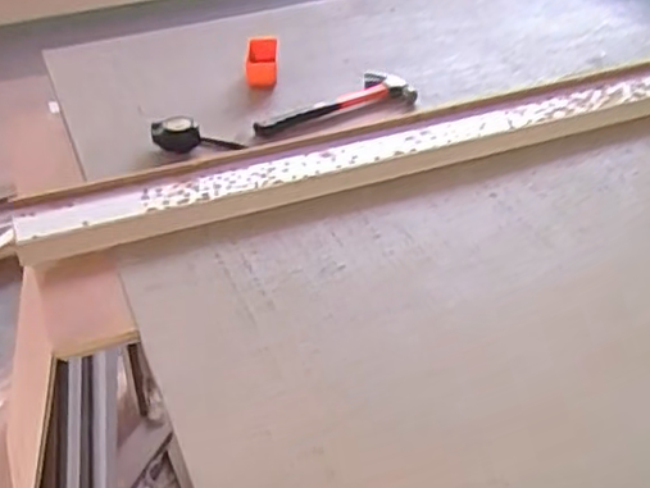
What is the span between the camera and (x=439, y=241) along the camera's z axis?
1.01 metres

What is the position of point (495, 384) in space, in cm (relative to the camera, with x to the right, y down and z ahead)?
(16.3, 13.5, 78.9)

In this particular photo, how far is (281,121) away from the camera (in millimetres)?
1278

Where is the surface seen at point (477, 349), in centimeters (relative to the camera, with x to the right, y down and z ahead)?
(15.3, 10.5, 82.6)

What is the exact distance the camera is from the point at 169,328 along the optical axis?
0.86m

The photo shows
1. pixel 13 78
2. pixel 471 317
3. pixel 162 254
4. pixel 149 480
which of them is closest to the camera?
pixel 471 317

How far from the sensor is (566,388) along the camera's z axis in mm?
786

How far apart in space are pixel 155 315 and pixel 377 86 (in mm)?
656

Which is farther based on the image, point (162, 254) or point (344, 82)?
point (344, 82)

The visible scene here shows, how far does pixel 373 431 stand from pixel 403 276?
23.7cm

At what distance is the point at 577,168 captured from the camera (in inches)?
45.30

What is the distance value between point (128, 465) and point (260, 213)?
2.958 ft

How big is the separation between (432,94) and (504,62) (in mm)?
151

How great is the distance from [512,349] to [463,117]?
50.2 cm

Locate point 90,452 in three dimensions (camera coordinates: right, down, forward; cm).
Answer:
(-42.7, 38.0, 151.5)

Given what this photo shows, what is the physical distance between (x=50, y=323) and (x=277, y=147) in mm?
409

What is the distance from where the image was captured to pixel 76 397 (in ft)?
4.87

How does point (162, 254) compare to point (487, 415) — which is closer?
point (487, 415)

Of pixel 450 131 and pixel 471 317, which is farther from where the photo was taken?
pixel 450 131

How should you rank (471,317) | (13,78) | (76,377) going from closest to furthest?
(471,317)
(76,377)
(13,78)

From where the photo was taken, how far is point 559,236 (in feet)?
3.35

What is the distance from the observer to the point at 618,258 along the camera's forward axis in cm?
97.7

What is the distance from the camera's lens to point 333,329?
865 mm
